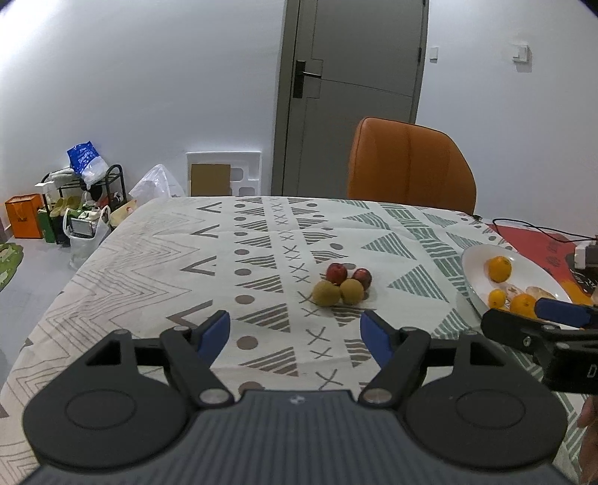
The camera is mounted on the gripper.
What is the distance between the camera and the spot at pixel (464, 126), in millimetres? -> 1128 mm.
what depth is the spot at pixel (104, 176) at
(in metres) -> 1.420 m.
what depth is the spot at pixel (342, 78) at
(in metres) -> 1.416 m.
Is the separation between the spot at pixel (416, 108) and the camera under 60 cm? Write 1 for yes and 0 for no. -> 0
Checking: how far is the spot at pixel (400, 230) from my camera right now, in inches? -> 17.0 in.
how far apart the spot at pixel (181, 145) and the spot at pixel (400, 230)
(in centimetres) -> 152.8 cm.
